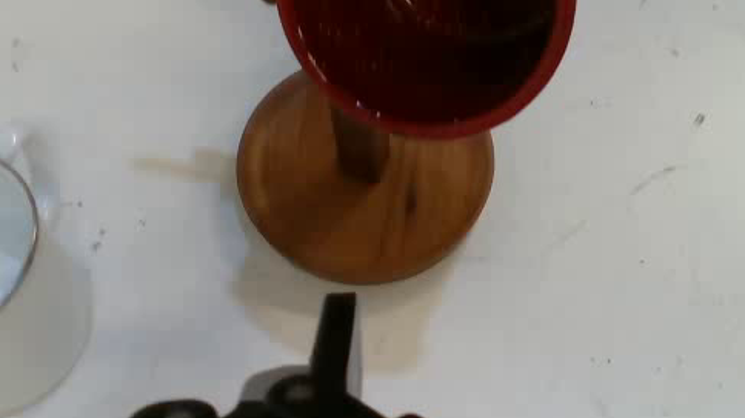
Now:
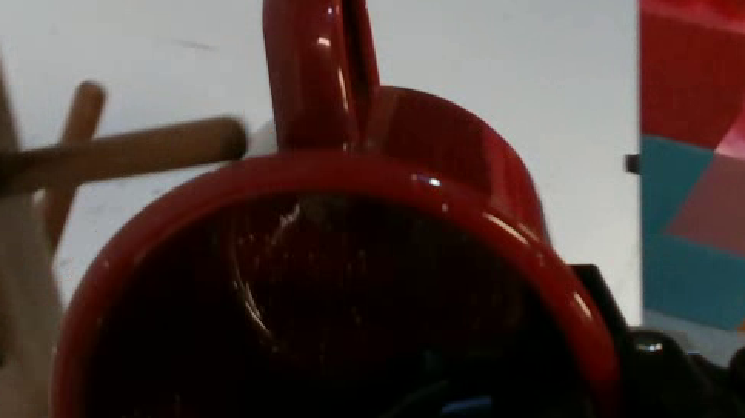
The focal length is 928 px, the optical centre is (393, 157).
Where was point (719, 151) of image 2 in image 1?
out of view
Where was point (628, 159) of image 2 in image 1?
out of view
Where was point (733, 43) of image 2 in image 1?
out of view
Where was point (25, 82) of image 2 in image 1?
out of view
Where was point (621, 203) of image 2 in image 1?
out of view
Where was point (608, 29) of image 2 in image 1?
out of view
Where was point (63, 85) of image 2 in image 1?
out of view
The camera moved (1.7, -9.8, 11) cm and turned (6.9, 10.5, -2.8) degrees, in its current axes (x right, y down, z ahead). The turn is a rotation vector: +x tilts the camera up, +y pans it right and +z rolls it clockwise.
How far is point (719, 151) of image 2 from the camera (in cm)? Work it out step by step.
Same point in image 1: out of view, so can't triangulate
Estimated depth ≈ 95.2 cm
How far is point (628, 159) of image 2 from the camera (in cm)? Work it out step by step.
Same point in image 1: out of view, so can't triangulate
Estimated depth ≈ 60.2 cm
